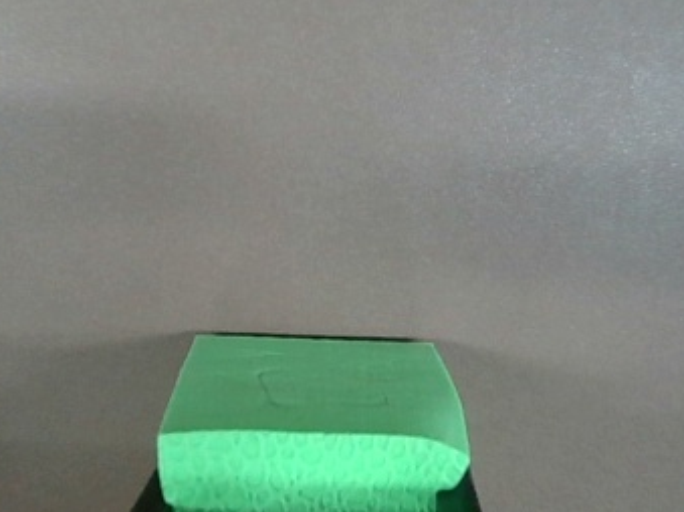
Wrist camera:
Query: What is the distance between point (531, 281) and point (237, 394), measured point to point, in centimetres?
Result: 9.1 centimetres
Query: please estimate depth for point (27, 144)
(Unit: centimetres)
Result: 19.2 centimetres
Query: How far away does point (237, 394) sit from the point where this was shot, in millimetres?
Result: 152 millimetres
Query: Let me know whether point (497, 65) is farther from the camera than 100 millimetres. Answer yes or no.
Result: Yes
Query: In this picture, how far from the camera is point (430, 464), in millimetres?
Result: 139 millimetres
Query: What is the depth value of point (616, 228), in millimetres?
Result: 205 millimetres
